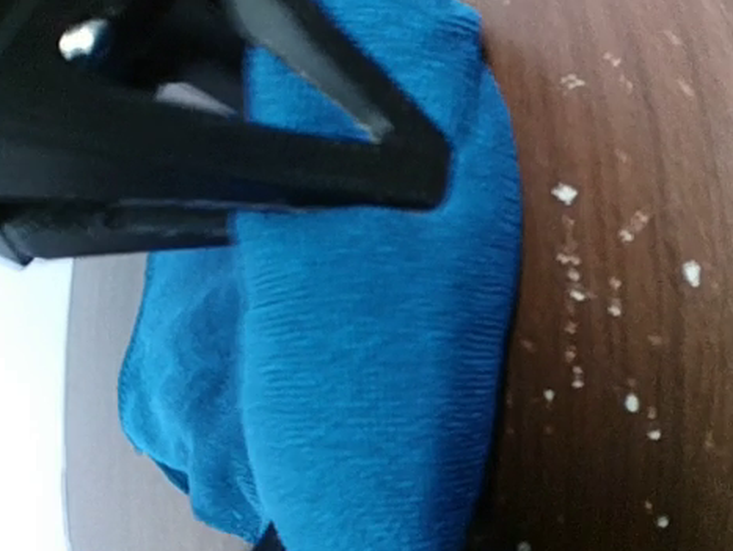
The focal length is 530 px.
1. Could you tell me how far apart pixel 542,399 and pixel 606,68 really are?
It's about 0.064 metres.
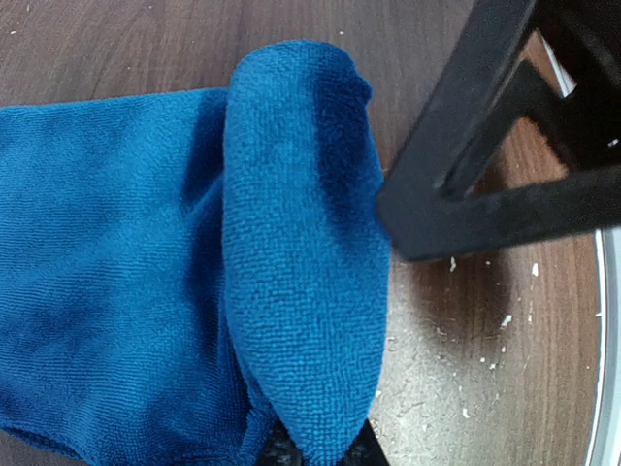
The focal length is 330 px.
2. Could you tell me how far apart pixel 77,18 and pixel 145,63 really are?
It's about 0.074 metres.
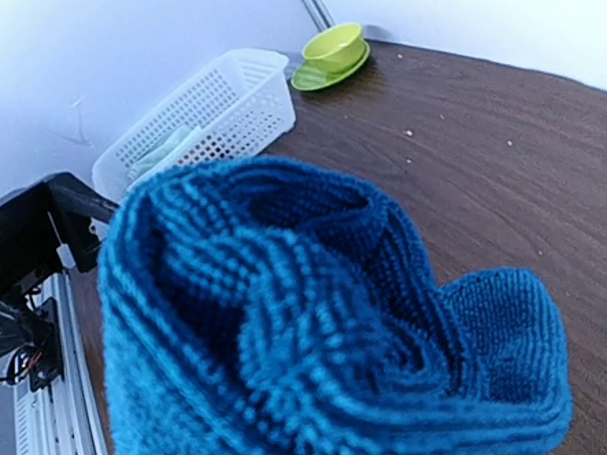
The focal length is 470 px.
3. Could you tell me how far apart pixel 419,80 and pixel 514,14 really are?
It's about 0.180 metres.
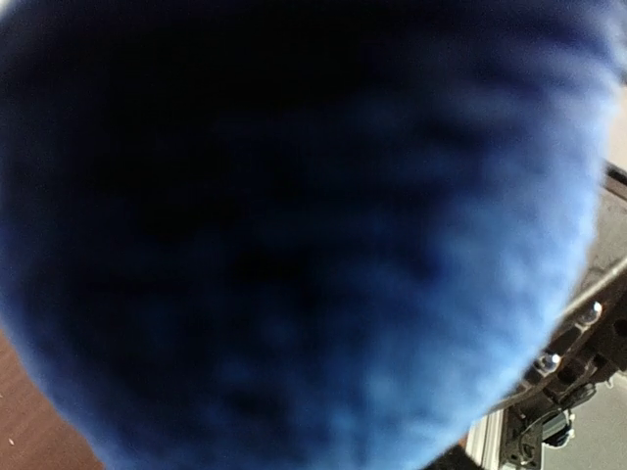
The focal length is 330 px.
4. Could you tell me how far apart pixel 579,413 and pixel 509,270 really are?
It's about 0.571 metres.
